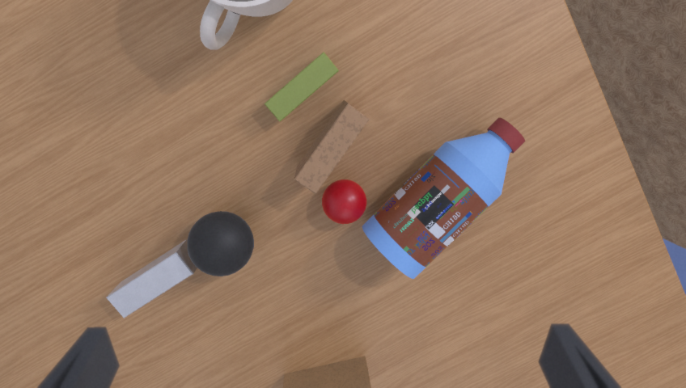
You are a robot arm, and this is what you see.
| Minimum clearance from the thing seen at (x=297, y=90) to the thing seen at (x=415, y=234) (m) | 0.11m |
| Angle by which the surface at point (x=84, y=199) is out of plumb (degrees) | 90° |
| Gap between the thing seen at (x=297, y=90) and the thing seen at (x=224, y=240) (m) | 0.09m |
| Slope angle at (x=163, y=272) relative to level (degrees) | 0° |
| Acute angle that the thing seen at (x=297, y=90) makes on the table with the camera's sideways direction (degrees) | 40° |
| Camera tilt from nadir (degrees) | 14° |
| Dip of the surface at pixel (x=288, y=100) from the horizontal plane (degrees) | 0° |
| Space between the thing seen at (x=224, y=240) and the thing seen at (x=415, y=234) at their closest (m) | 0.10m |
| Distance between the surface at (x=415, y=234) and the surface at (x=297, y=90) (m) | 0.15m |
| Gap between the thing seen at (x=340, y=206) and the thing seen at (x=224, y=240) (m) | 0.07m |
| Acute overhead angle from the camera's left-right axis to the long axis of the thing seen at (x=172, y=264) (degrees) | 33° |
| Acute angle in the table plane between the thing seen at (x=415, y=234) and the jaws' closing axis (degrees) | 47° |
